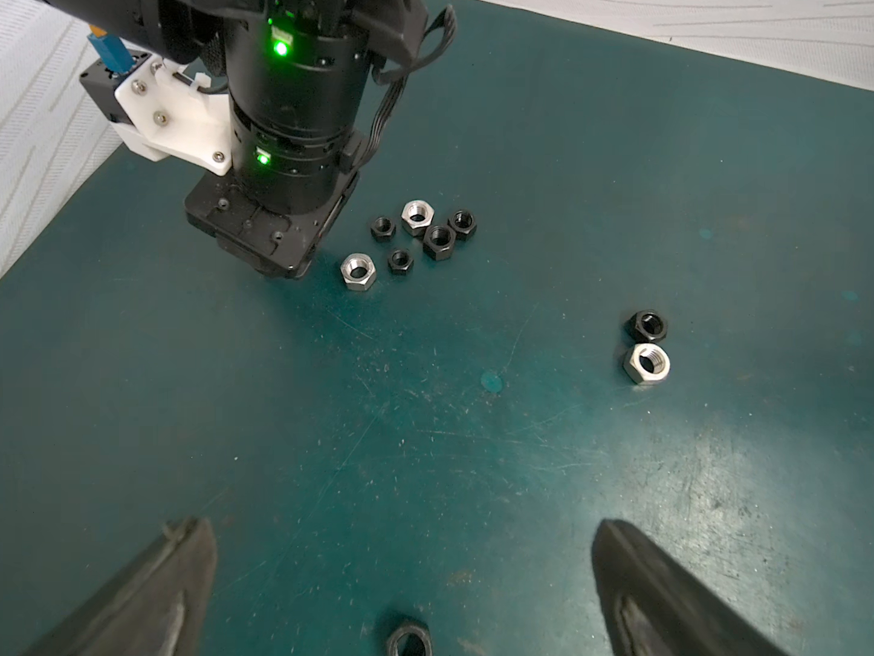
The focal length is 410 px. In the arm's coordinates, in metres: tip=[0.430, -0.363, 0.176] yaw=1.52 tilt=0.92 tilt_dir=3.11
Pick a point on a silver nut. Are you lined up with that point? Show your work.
Silver nut: pixel (419, 212)
Spot straight below the gripper: (409, 531)
Offset right in the picture: about 0.009 m
Offset up in the picture: about 0.210 m
Picture right, in the arm's axes = (cos(yaw), sin(yaw)) = (cos(1.52), sin(1.52)) = (0.051, 0.999)
Picture up, in the arm's axes = (-sin(yaw), cos(yaw)) = (-0.999, 0.051)
Move = offset right * picture right + offset up * picture up = 0.009 * (0.051, 0.999) + 0.210 * (-0.999, 0.051) = (-0.209, 0.020) m
Target = tip + move = (0.430, -0.363) + (-0.209, 0.020) = (0.221, -0.343) m
Length of the move = sqrt((-0.209)^2 + 0.020^2) = 0.210 m
Lined up (within 0.02 m)? 0.210 >= 0.02, so no
